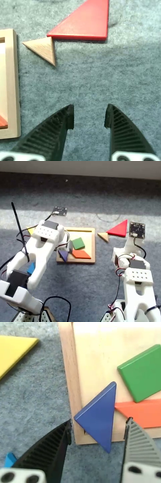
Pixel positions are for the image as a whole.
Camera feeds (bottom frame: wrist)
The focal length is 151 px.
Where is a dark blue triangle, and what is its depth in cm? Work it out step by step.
Pixel: (99, 415)
Endpoints: (76, 413), (113, 417)
Size in the image = sqrt((113 - 76)^2 + (417 - 413)^2) = 37 px
Real size ≈ 3.2 cm
Depth = focal length * real size / size in the image = 151 * 3.2 / 37 = 13.1 cm
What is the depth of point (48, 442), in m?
0.101
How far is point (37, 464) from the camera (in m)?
0.084
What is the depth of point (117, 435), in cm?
14.4
